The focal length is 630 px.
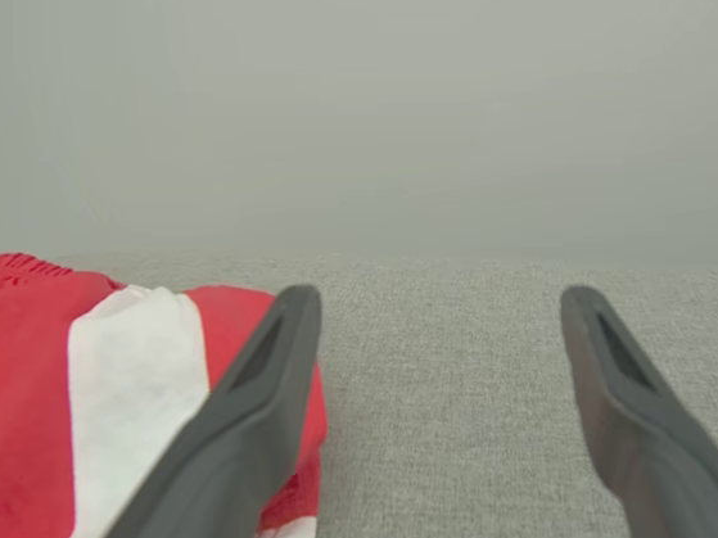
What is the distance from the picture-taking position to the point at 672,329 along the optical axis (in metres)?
0.273

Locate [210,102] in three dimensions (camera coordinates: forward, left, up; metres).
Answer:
(0.649, 0.145, 0.166)

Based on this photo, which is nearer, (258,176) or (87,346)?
(87,346)

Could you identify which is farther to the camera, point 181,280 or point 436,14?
point 436,14

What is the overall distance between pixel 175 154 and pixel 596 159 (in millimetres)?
431

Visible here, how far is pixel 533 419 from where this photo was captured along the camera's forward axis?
22.9cm

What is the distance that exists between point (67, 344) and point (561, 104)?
489 millimetres

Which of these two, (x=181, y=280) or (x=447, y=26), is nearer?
(x=181, y=280)

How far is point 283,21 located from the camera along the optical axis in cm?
59.2

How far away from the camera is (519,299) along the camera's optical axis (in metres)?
0.309

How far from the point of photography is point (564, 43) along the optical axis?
0.536m

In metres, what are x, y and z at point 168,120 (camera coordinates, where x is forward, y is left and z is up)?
(0.670, 0.189, 0.152)

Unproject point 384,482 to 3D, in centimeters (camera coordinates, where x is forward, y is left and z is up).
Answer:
(21.2, -0.9, -7.1)

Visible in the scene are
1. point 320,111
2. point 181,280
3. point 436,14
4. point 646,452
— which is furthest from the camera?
point 320,111

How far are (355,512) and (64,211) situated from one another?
66.1cm

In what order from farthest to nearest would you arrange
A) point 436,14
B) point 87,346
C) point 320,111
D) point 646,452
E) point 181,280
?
point 320,111 → point 436,14 → point 181,280 → point 87,346 → point 646,452

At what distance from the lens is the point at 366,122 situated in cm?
61.9

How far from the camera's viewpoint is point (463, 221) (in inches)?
25.38

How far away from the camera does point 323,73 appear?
606mm

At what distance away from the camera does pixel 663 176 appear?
572mm

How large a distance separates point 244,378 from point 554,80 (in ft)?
1.765

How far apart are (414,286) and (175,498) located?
267 millimetres

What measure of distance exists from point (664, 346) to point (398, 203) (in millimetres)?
415
